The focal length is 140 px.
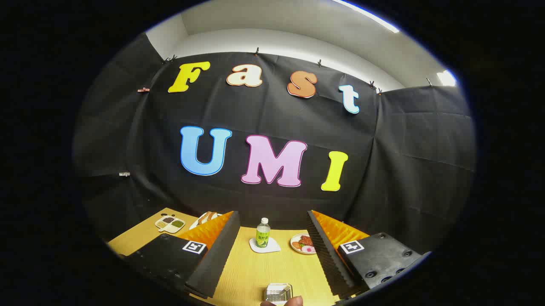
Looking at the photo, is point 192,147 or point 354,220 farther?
point 354,220

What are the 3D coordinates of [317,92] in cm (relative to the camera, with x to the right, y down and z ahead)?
(30.3, -55.5, 88.2)

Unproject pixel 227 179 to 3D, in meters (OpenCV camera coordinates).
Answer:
(-0.300, 0.145, 0.831)

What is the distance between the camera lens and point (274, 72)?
82.3 cm

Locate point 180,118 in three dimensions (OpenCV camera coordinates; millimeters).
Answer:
(-664, -321, 778)

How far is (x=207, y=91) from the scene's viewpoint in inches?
30.96

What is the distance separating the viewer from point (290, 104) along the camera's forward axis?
0.852 meters

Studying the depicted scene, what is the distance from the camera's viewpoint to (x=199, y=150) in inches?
31.65

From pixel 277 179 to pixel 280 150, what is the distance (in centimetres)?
20.2

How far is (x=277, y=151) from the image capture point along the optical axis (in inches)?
33.72

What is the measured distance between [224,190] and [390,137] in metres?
1.366

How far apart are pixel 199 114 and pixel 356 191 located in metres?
1.372

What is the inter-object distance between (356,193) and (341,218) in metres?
0.273

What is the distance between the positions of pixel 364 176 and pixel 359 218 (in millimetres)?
445

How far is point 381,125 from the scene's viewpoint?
952mm

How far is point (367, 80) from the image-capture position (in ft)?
3.219

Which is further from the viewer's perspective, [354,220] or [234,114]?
[354,220]

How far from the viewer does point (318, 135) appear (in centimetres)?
89.0

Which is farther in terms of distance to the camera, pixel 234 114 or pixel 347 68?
pixel 347 68

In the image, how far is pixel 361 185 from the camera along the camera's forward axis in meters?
1.033

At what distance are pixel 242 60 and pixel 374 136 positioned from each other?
1.303 meters
